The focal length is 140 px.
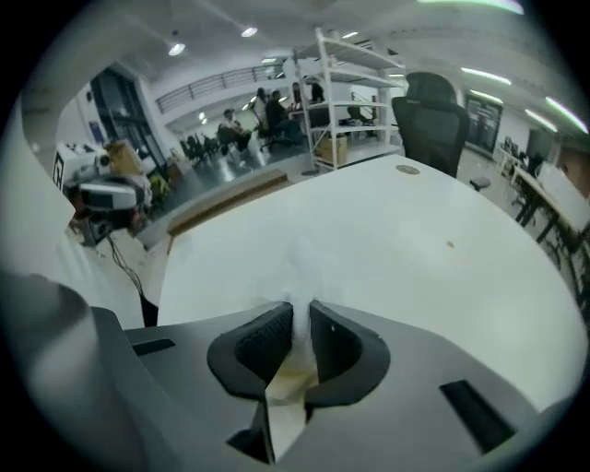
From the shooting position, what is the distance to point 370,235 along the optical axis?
0.513 ft

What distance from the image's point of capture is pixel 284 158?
2.195 m

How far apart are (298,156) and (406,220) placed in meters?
2.419

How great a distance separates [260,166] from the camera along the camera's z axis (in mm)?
2052

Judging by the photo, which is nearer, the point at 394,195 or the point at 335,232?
the point at 335,232

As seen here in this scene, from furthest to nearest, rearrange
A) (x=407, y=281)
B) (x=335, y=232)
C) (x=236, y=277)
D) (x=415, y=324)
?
(x=335, y=232)
(x=236, y=277)
(x=407, y=281)
(x=415, y=324)

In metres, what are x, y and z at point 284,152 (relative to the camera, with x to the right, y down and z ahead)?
(-0.333, -1.584, 2.460)

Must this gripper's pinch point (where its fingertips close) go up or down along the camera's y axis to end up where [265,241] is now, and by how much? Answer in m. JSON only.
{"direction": "up", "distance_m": 0.043}

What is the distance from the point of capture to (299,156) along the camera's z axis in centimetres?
219.4

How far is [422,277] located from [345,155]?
2.094 meters

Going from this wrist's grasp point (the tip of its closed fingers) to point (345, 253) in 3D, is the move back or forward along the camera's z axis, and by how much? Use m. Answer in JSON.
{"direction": "forward", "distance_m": 0.040}

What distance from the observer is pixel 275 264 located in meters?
0.150

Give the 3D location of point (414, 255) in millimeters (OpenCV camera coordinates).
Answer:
(123, 23, 127)

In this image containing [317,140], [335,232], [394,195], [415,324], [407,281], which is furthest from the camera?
[317,140]

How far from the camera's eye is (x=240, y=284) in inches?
5.42

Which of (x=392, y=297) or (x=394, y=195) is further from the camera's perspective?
(x=394, y=195)

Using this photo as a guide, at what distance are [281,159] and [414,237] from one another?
7.883 feet

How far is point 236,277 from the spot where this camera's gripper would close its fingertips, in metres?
0.076

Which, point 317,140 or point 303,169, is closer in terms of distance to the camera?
point 317,140

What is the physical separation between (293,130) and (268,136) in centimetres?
59.7

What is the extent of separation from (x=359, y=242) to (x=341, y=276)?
4.7 cm

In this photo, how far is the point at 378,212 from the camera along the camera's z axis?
182 mm

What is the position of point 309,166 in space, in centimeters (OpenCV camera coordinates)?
(13.8, -122.7, 236.5)

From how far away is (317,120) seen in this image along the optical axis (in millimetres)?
1851

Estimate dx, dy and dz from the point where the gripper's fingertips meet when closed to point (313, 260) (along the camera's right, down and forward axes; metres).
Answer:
(0.020, -0.025, 0.041)

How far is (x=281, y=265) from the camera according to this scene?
0.150 metres

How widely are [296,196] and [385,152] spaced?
3.005 metres
